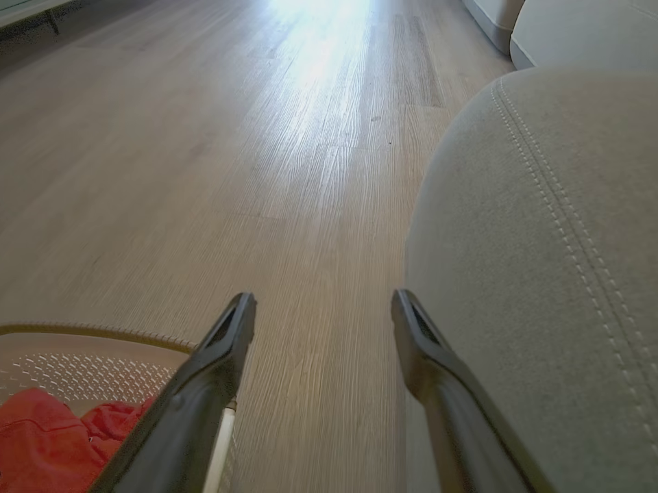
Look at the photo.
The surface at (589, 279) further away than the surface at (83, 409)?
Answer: No
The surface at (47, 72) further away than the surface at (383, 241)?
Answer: Yes
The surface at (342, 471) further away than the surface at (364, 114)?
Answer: No
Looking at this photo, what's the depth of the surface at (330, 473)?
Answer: 37.5 cm
